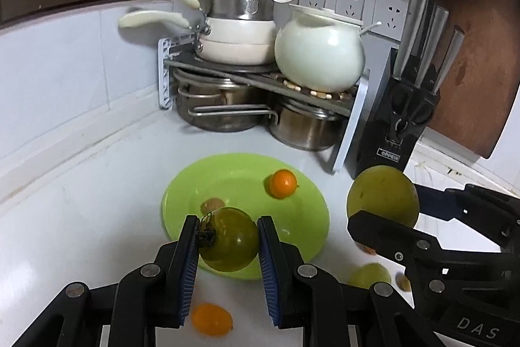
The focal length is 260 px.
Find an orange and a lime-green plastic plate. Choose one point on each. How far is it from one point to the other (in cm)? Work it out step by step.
Orange: at (283, 186), depth ≈ 34.0 cm
Lime-green plastic plate: at (234, 178), depth ≈ 39.0 cm
Offset across the image ≈ 6.5 cm
Depth offset = 39.0 − 34.0 = 5.0 cm
Distance = √(offset across the image² + depth offset²) = √(6.5² + 5.0²) = 8.2 cm
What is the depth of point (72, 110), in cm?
38.9
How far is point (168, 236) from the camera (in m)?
0.30
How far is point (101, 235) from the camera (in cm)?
28.6
